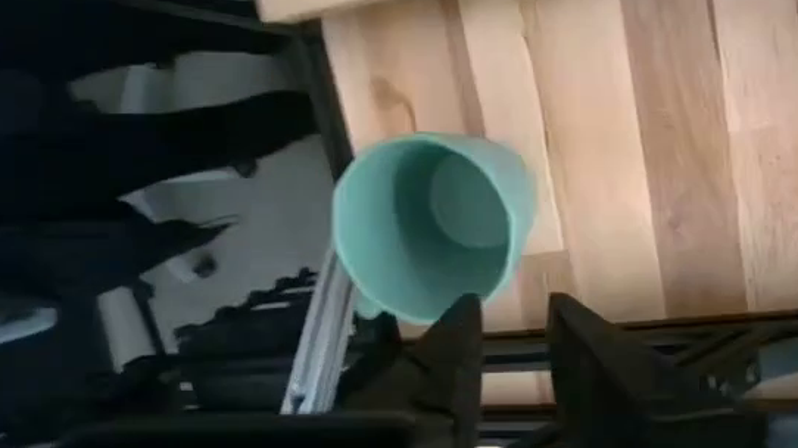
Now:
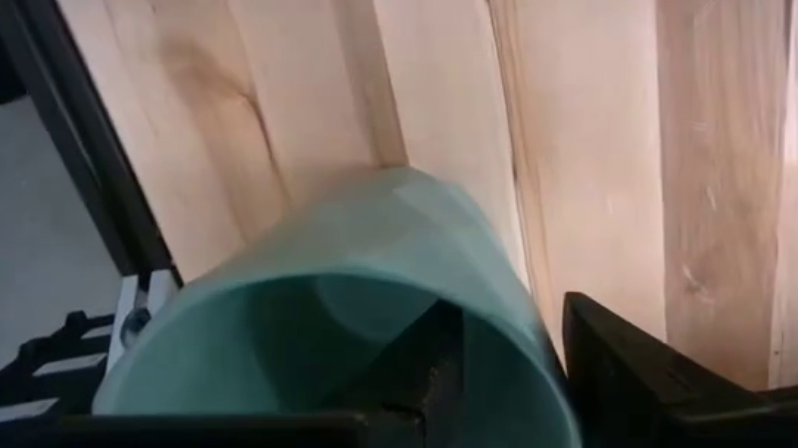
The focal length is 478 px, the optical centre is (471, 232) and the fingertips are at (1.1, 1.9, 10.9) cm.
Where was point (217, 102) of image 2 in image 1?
[391, 107]
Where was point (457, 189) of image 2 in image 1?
[511, 152]
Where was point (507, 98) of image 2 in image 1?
[540, 100]
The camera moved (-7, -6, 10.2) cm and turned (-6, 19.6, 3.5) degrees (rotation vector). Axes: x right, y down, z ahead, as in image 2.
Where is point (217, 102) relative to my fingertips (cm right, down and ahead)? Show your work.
Same point in image 1: (391, 107)
Lens distortion: small
Corrected for the turn = (391, 107) rotated by (6, -19.6, -3.5) degrees = (187, 42)
Shift in y = 42 - 102 = -60 px
Pixels from centre = 42 - 232 = -190 px
Depth = (focal length * move down - pixels from centre * move ahead) / shift = (478 * (-6) - (-190) * 10.2) / (-60) = (-2868 - (-1938)) / (-60) = -930 / (-60) = 15.5 cm
Right of the camera = (x - centre x) * depth / focal length = (217 - 471) * 15.5 / 478 = -8.2 cm
Down from the camera = (y - centre y) * depth / focal length = (102 - 232) * 15.5 / 478 = -4.2 cm
From the fingertips = (right, down, depth) - fingertips = (-8.2, -4.2, 15.5) - (1.1, 1.9, 10.9) = (-9.3, -6.1, 4.6) cm
If I closed now, would that point be between the fingertips? no
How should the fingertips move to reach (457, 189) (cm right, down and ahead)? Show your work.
Same point in image 1: (511, 152)
Lens distortion: small
Corrected for the turn = (511, 152) rotated by (6, -19.6, -3.5) degrees = (336, 98)
Shift in x = 336 - 457 = -121 px
Pixels from centre = 336 - 471 = -135 px
Depth = (focal length * move right - pixels from centre * move ahead) / shift = (478 * (-7) - (-135) * 10.2) / (-121) = (-3346 - (-1377)) / (-121) = -1969 / (-121) = 16.3 cm
Right of the camera = (x - centre x) * depth / focal length = (457 - 471) * 16.3 / 478 = -0.5 cm
Down from the camera = (y - centre y) * depth / focal length = (189 - 232) * 16.3 / 478 = -1.5 cm
From the fingertips = (right, down, depth) - fingertips = (-0.5, -1.5, 16.3) - (1.1, 1.9, 10.9) = (-1.6, -3.4, 5.4) cm
If I closed now, would that point be between the fingertips? no
